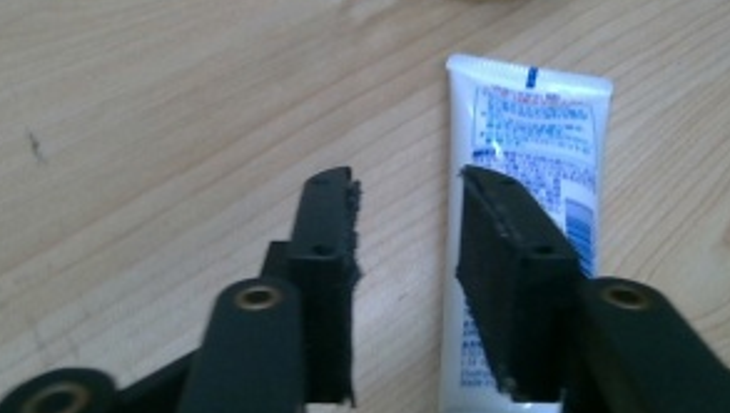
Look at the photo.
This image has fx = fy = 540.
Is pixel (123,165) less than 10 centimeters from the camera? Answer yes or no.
No

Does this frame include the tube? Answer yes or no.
Yes

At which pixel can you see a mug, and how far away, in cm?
Mug not found

